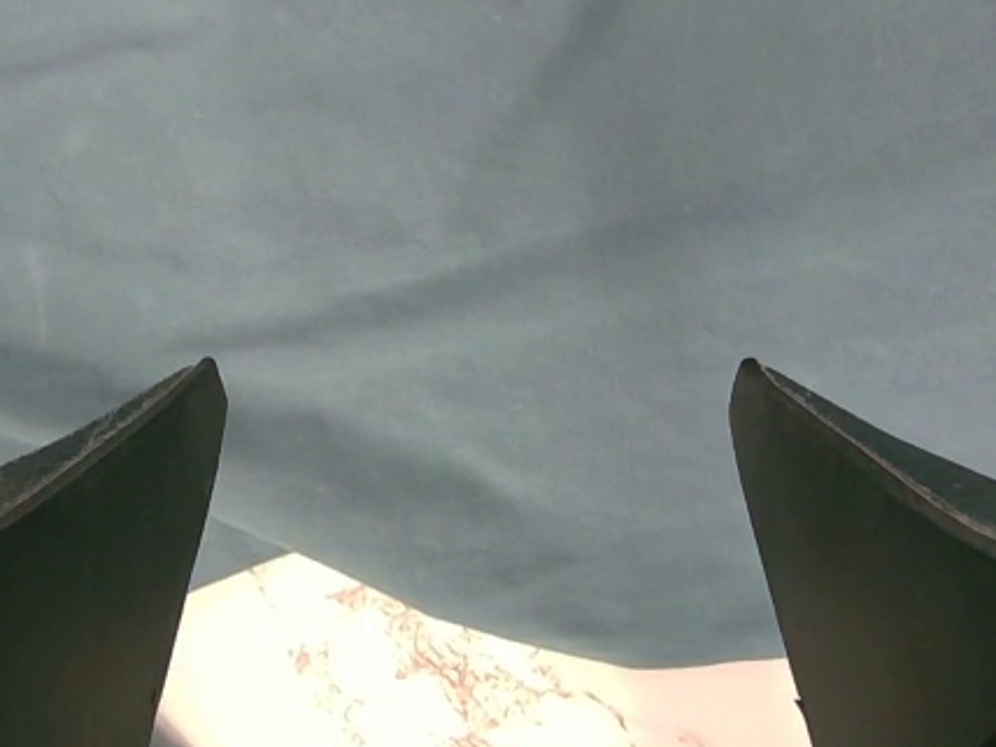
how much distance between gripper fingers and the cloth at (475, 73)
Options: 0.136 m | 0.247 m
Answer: 0.136 m
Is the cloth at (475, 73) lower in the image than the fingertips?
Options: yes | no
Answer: no
